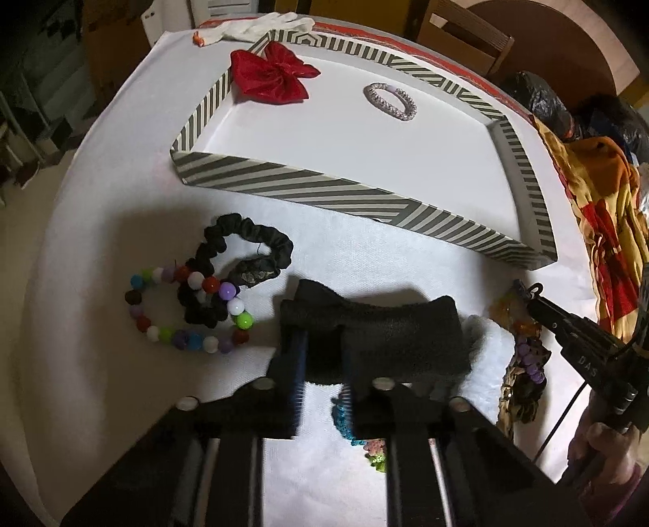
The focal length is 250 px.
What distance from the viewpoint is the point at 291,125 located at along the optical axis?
178 mm

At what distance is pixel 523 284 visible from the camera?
18.7 cm

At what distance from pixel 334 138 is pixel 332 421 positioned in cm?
20.5

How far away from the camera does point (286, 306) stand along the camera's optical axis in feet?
0.41

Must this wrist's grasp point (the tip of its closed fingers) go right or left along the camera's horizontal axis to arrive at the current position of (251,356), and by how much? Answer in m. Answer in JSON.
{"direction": "left", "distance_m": 0.041}

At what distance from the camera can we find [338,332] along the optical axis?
0.387ft

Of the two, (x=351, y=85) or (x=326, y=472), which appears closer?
(x=326, y=472)

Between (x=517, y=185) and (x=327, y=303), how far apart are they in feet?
0.90

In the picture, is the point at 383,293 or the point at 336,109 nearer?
the point at 383,293

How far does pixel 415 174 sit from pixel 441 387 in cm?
16.6

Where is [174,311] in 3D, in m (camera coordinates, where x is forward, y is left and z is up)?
(0.125, 0.088, -0.023)

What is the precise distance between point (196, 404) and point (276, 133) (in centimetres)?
18.7

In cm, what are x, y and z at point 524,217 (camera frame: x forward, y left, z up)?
(20.9, -22.4, 6.1)

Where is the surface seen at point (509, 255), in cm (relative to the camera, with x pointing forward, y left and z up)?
(17.6, -16.3, 1.5)

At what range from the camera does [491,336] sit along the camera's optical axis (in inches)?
4.95

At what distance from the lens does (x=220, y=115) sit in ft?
0.52

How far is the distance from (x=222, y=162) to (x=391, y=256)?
122 mm

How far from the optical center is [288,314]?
0.406 feet

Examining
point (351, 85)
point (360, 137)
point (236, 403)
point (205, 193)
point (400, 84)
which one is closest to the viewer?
point (236, 403)

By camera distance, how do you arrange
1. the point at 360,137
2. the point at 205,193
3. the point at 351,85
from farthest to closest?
the point at 351,85, the point at 360,137, the point at 205,193

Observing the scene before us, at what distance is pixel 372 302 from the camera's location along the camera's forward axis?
153 millimetres

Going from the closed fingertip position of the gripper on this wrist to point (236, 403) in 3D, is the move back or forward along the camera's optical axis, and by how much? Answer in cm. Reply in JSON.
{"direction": "back", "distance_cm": 6.2}

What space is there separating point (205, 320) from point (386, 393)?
0.321 ft

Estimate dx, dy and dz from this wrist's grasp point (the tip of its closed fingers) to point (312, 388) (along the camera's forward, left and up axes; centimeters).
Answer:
(0.1, 0.7, -3.2)

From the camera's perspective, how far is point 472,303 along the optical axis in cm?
17.1

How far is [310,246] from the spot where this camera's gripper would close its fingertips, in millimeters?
57
